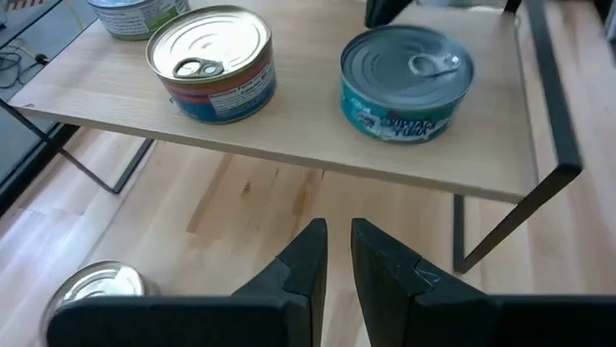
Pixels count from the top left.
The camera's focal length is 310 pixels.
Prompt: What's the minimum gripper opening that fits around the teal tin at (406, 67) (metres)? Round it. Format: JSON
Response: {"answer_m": 0.08}

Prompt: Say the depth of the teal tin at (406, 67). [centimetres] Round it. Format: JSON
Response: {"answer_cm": 20}

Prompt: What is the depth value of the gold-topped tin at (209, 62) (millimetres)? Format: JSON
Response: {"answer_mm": 202}

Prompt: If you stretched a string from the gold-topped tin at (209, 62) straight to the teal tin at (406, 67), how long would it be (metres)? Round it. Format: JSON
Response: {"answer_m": 0.13}

